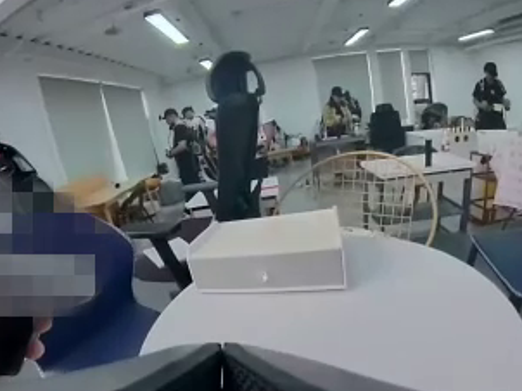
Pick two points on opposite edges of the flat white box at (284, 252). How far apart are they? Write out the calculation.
Real span: about 23.5 cm
Edge pixels: (188, 259), (342, 248)
Span in pixels = sqrt((342 - 188)^2 + (259 - 248)^2) = 154 px
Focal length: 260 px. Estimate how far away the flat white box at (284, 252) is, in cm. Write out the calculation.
Depth = focal length * real span / span in pixels = 260 * 23.5 / 154 = 39.7 cm
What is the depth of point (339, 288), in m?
0.35
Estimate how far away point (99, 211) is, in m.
2.79
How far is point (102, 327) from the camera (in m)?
0.74
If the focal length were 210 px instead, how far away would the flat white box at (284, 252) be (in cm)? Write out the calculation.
Depth = focal length * real span / span in pixels = 210 * 23.5 / 154 = 32.0 cm
